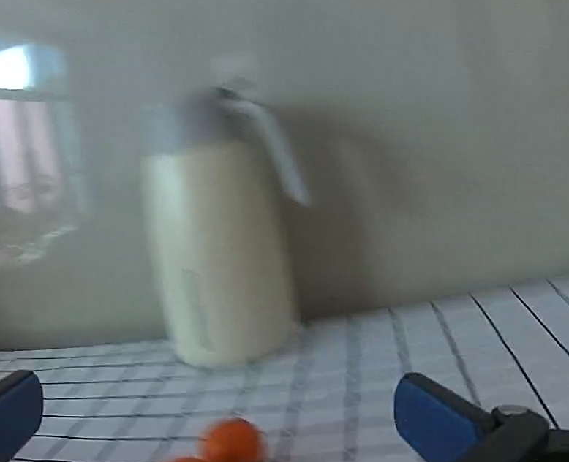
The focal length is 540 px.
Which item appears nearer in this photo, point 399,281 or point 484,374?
point 484,374

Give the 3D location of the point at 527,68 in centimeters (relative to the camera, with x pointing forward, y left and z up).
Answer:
(58.0, -29.0, 19.1)

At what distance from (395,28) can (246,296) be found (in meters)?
0.35

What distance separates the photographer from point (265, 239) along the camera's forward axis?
0.53 meters

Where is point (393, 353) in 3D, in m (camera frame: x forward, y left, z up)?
(0.504, -0.105, -0.115)

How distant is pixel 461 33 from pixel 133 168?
43.0cm

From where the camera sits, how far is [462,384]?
0.41m

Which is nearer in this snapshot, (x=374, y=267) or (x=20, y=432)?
(x=20, y=432)

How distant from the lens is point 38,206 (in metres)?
0.68

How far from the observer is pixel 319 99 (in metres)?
0.62

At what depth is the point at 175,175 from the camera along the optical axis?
51.8 centimetres

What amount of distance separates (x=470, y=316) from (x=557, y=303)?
10.1 cm

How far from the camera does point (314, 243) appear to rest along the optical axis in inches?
25.24

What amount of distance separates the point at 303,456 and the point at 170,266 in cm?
24.8

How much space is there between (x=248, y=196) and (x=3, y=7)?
0.47 metres

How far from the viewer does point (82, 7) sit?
0.64 m

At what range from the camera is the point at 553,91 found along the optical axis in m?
0.58

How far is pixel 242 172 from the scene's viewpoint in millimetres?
522

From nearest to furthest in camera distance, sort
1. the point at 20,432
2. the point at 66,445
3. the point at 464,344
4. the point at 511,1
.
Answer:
the point at 20,432 < the point at 66,445 < the point at 464,344 < the point at 511,1

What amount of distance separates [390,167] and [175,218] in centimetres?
25.5

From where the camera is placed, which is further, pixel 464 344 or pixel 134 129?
pixel 134 129

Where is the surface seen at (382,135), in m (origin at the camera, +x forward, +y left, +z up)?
(0.615, -0.114, 0.109)

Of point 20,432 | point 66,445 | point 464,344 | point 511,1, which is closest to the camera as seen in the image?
point 20,432
